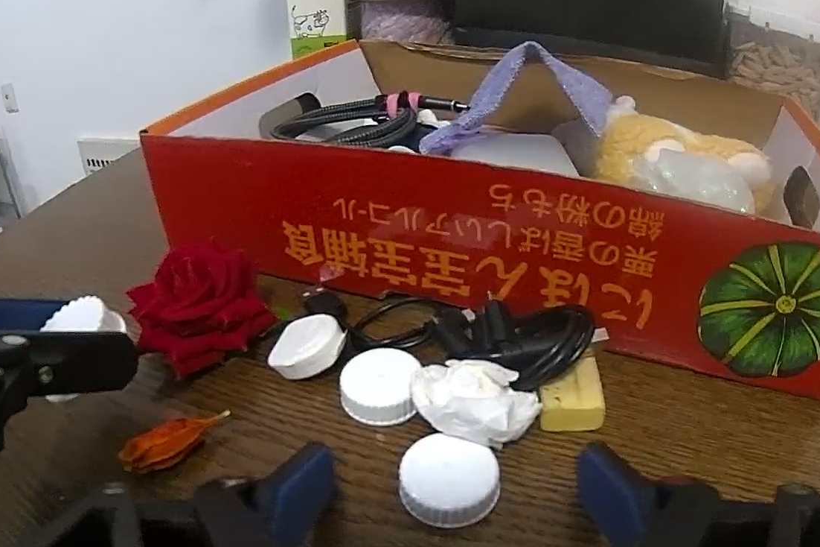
### Were the photo reflected across its horizontal midline, where would the yellow plush toy end up, left or right?
right

### If the robot finishes with the tissue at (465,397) and moves on to the smaller white bottle cap at (308,347), is its sideways motion in the image to the right or left?
left

### If a portrait-mode effect kept the foreground crisp and blurred the background, which of the tissue or the yellow plush toy would end up sharper?
the tissue

### Is it correct to say that the tissue sits nearer to the camera than the yellow plush toy?
yes

### Rotate the picture so its left edge becomes the top. Is the yellow plush toy now above or below the tissue?
below

### Looking from the camera, where would a wedge on the smaller white bottle cap at (308,347) stop it from drifting sideways into the yellow block at (573,401), left or right?
right

